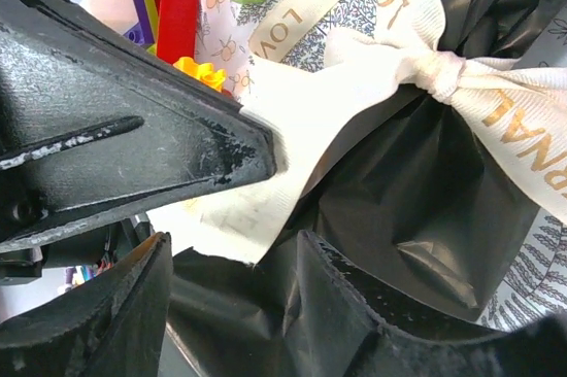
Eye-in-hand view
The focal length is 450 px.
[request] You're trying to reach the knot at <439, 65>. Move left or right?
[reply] right
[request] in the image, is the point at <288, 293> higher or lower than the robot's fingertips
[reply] lower
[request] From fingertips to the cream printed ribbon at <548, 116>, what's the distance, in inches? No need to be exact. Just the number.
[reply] 4
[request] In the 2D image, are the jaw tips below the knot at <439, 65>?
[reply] yes
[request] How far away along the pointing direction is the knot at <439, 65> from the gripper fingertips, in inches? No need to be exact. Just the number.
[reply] 1
